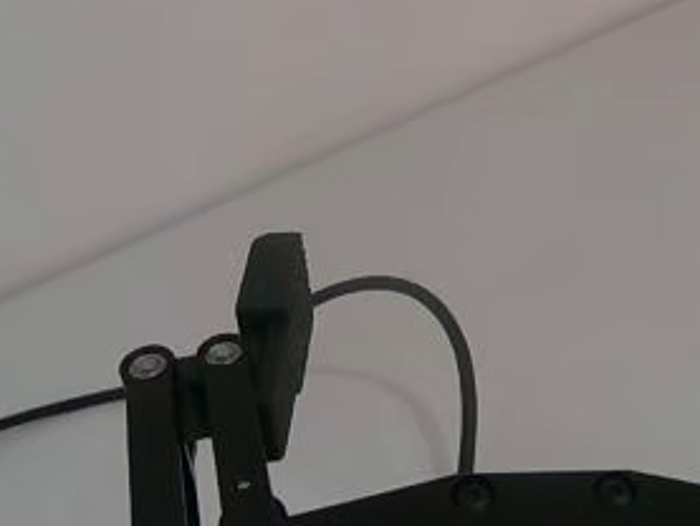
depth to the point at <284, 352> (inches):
6.4
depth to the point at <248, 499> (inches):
5.5
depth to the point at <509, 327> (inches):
16.3
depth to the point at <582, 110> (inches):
21.2
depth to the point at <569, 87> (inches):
21.9
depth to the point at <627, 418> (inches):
13.9
